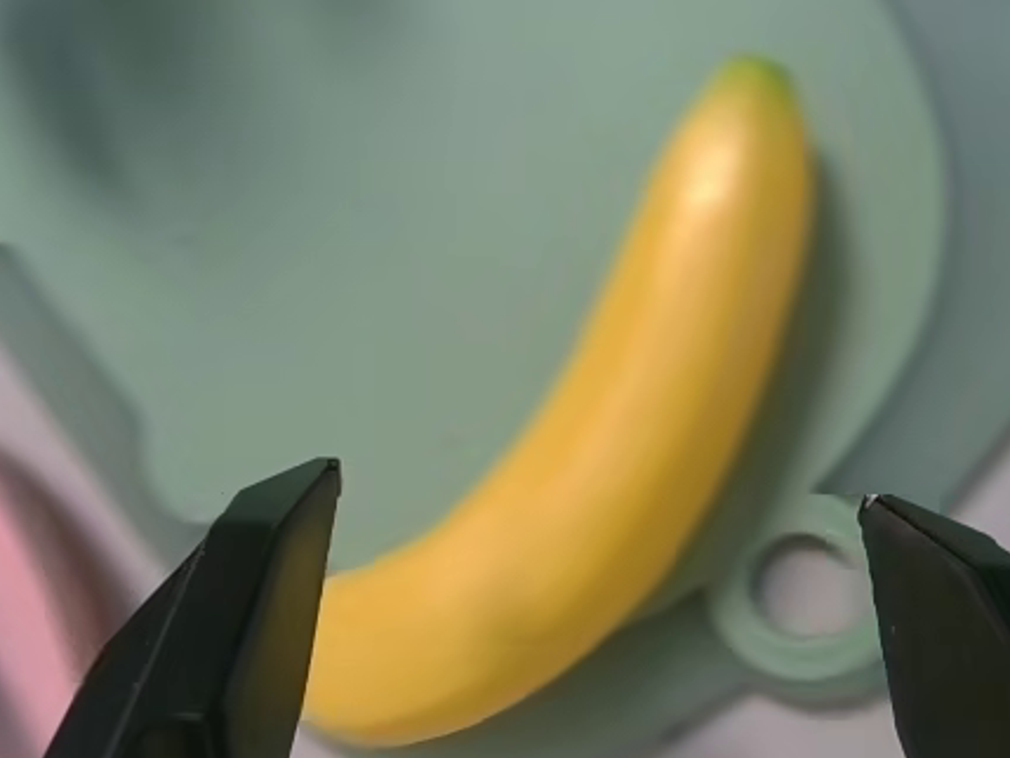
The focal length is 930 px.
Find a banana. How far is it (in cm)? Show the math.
Location: (439, 634)
Endpoints: (370, 745), (808, 170)
Span in the image = √((808 − 370)² + (745 − 170)²) = 723 px
Real span ≈ 12.5 cm
Distance from the camera = focal length × real span / span in the image = 930 × 12.5 / 723 = 16.1 cm
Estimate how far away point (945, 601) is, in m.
0.10
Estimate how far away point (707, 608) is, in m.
0.17
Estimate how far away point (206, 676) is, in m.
0.08
